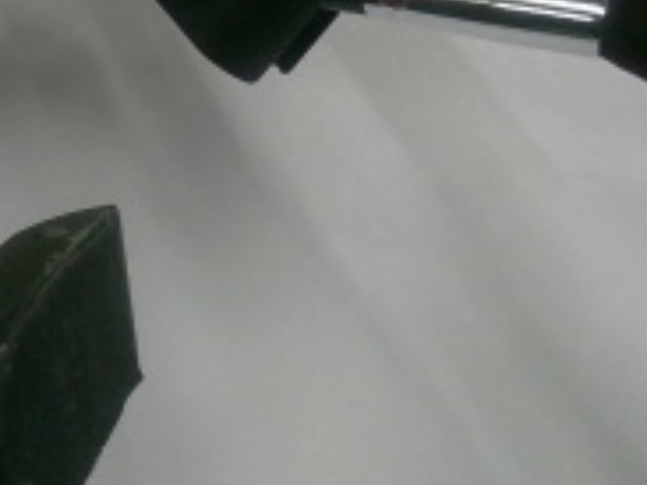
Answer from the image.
<question>Depth estimate for pixel (355, 221), please.
A) 8.9 inches
B) 19.3 inches
C) 4.1 inches</question>
<answer>A</answer>
<question>In three-dimensional space, how far apart are pixel (620, 334) and pixel (489, 231)?
A) 1.8 inches
B) 1.0 inches</question>
<answer>A</answer>
<question>Quick one: depth of pixel (12, 37)?
A) 35.4 inches
B) 11.4 inches
C) 24.3 inches
D) 16.6 inches</question>
<answer>B</answer>
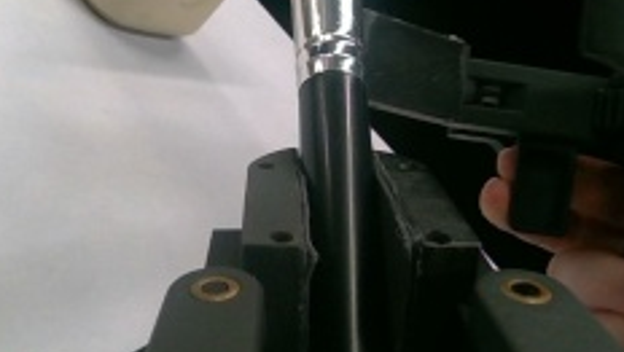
<question>Depth estimate for pixel (87, 345), please.
A) 1.2 inches
B) 6.0 inches
C) 2.7 inches</question>
<answer>B</answer>
<question>In three-dimensional space, how far apart are pixel (455, 92) and pixel (87, 345)?
A) 5.0 inches
B) 3.0 inches</question>
<answer>A</answer>
<question>Quick one: depth of pixel (286, 278)?
A) 5.5 inches
B) 10.3 inches
C) 2.9 inches
D) 19.4 inches</question>
<answer>C</answer>
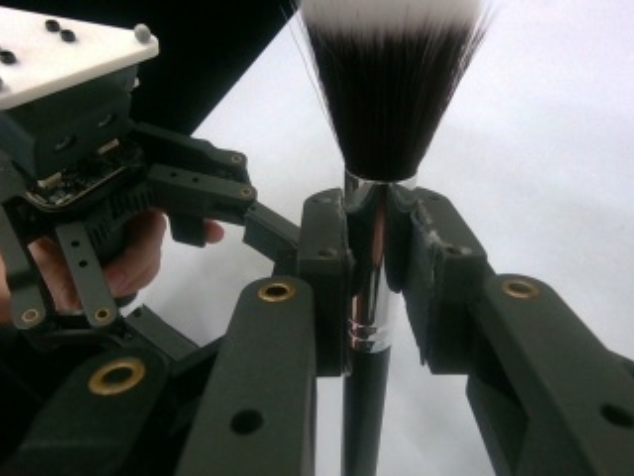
<question>Depth estimate for pixel (236, 179), please.
A) 32.6 inches
B) 63.8 inches
C) 8.5 inches
D) 16.6 inches</question>
<answer>C</answer>
<question>In three-dimensional space, how far apart are pixel (70, 161) and pixel (389, 193)?
A) 5.8 inches
B) 11.7 inches</question>
<answer>A</answer>
<question>Quick one: depth of pixel (250, 153)?
A) 3.6 inches
B) 7.4 inches
C) 15.2 inches
D) 1.7 inches</question>
<answer>C</answer>
